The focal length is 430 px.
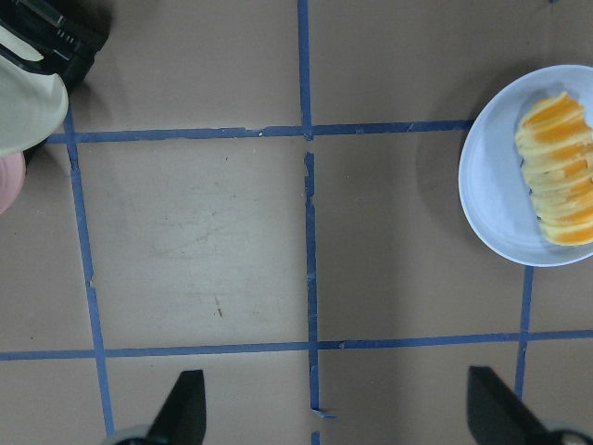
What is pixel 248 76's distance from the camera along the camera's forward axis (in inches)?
16.63

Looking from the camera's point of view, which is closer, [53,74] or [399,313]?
[53,74]

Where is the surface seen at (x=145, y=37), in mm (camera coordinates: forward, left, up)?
(412, 150, 177)

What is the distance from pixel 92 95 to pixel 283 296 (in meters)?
0.283

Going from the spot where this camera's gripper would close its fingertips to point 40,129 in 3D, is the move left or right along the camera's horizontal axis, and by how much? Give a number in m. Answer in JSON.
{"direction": "left", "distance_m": 0.226}

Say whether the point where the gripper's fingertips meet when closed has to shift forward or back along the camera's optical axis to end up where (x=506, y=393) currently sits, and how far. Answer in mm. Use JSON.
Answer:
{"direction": "back", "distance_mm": 36}

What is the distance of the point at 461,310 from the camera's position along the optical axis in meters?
0.482

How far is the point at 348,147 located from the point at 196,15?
0.194 meters

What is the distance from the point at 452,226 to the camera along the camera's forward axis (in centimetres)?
46.1

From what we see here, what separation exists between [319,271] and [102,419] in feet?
1.018

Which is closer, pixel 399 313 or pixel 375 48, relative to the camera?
pixel 375 48

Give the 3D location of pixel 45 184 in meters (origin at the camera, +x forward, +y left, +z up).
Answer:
(0.440, 0.262, 0.038)

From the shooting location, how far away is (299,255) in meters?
0.463

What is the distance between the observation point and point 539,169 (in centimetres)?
41.8

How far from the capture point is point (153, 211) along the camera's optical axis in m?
0.449

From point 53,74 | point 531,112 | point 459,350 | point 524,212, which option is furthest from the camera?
point 459,350

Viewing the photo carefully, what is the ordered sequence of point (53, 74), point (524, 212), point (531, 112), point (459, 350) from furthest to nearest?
point (459, 350) > point (524, 212) > point (531, 112) > point (53, 74)

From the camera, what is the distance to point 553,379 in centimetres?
50.4

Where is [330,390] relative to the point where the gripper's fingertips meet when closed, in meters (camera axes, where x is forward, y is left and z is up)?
(0.339, -0.023, -0.138)

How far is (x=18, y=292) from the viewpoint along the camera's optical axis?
0.465 metres

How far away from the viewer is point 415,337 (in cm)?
48.7

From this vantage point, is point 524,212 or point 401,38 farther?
point 524,212

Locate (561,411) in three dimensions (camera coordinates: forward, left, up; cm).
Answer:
(51.3, -31.3, -22.8)

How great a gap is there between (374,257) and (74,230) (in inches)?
12.62

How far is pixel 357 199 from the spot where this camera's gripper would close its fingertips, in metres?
0.306

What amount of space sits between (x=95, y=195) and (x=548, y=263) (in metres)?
0.478

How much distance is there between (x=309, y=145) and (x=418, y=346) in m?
0.259
